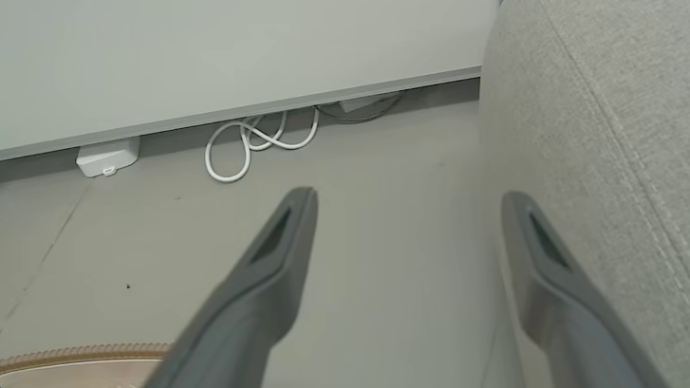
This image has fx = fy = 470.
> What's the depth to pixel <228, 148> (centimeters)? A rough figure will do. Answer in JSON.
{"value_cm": 83}
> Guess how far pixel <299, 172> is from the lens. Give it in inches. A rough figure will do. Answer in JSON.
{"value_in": 29}
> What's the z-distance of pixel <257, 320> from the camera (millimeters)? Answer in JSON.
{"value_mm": 79}
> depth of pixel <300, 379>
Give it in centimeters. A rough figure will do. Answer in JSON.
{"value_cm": 51}
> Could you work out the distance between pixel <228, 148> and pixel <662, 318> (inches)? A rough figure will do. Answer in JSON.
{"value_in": 30}
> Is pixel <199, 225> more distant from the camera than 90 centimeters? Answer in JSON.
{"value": false}
